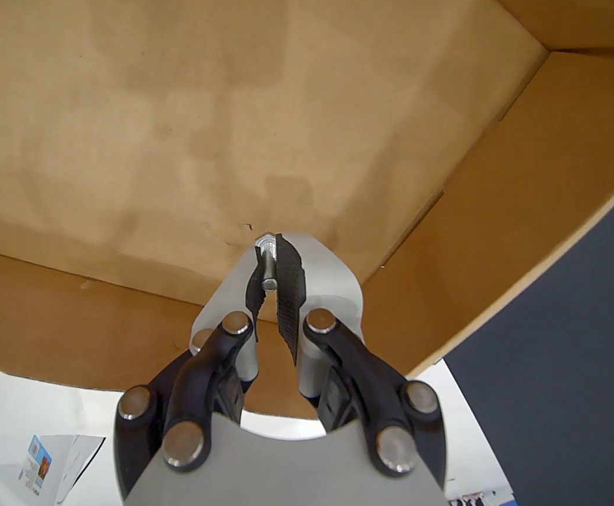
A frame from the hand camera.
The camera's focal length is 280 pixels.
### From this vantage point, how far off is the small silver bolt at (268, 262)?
Approximately 124 mm

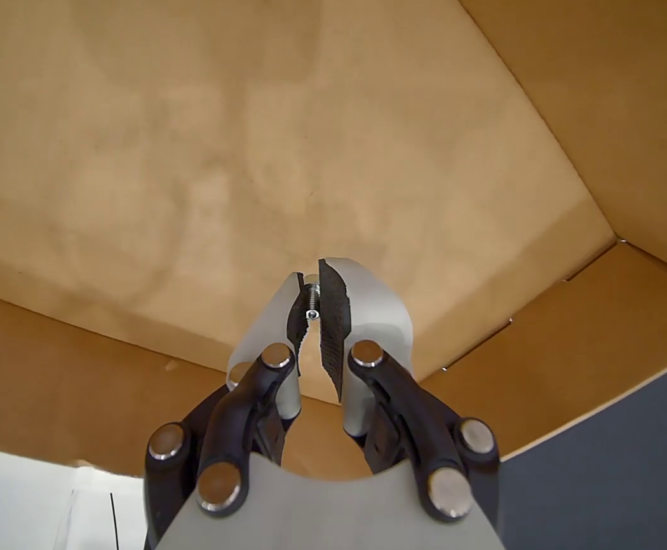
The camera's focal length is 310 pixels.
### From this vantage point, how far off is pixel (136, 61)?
Approximately 90 mm

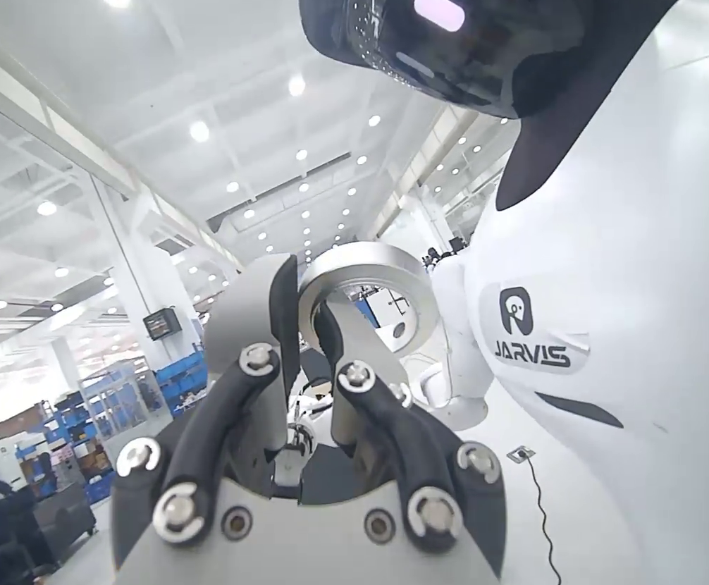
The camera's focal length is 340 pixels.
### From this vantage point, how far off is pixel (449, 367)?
Approximately 590 mm

